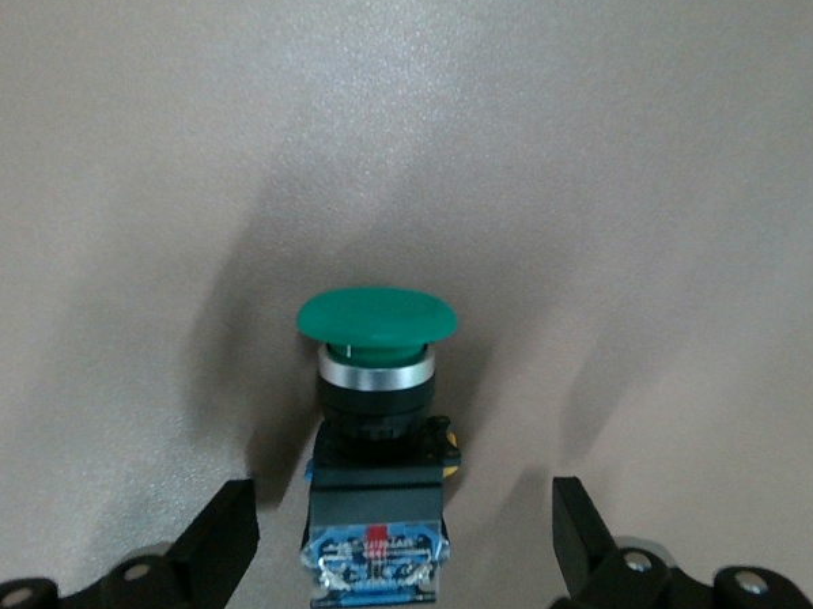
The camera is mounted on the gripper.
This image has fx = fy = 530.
- How far laterally do the gripper fingers have to travel to be aligned with the green-capped button at pixel x=373, y=326, in centimeters? Number only. Count right as positive.
= -0.5
- wrist cam: the green-capped button at pixel x=373, y=326 above or below the jaws' center line, how far
Use centimeters. Number only. Count up as positive.
= 5.8
